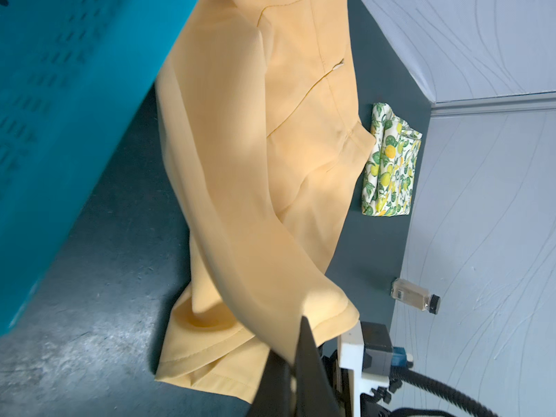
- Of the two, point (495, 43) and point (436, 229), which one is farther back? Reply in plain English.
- Ranking point (495, 43) and point (436, 229) by depth, the farther comes out as point (436, 229).
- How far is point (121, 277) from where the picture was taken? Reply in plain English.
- The distance between the lens and point (121, 277) is 19.0 centimeters.
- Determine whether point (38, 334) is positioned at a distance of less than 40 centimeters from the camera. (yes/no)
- yes
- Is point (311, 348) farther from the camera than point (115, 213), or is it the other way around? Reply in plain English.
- Of the two, point (311, 348) and point (115, 213), the farther is point (115, 213).
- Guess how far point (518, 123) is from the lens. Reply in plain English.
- Point (518, 123) has a depth from the camera of 51.0 centimeters.
